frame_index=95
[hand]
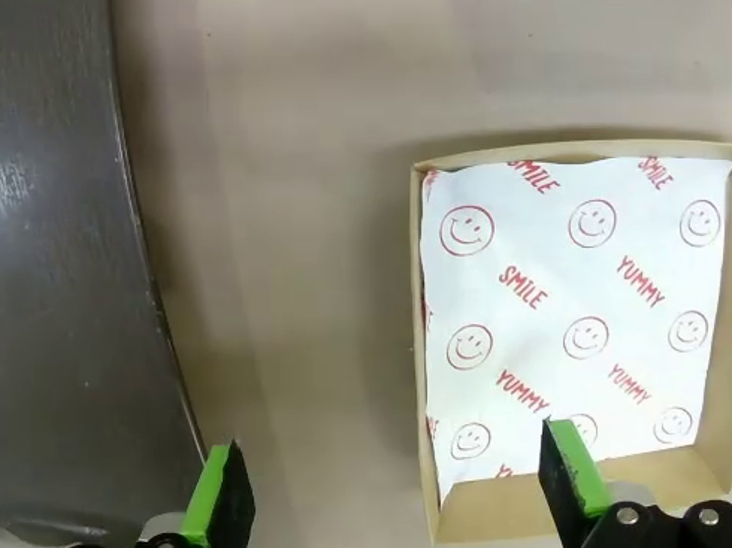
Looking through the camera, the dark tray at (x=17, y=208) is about 18cm away.
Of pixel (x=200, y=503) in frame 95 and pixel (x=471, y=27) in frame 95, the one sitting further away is pixel (x=471, y=27) in frame 95.
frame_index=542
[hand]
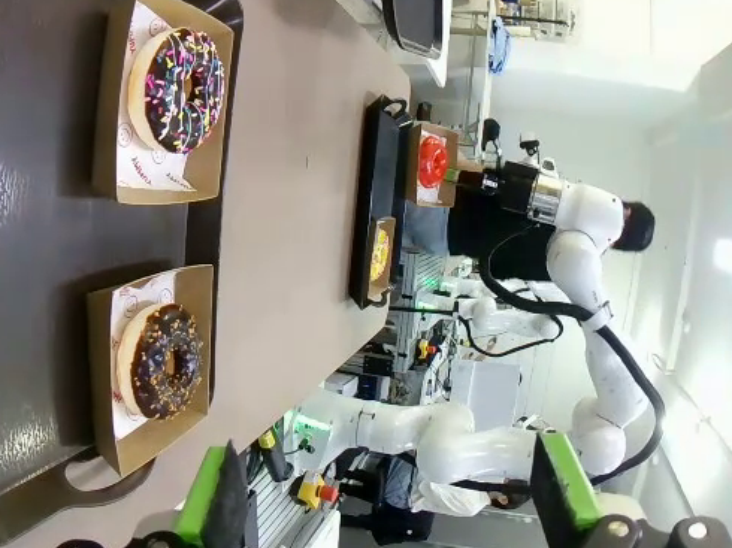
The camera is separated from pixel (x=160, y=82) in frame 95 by 17cm.
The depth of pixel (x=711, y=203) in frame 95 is 17cm.
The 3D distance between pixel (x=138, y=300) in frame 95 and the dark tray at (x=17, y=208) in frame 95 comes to 6cm.
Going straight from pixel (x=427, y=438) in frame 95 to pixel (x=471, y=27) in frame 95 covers 14cm.
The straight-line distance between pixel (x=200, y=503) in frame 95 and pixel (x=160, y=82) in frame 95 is 13cm.
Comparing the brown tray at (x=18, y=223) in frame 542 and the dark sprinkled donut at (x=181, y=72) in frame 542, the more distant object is the dark sprinkled donut.
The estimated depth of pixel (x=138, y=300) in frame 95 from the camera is 19cm.
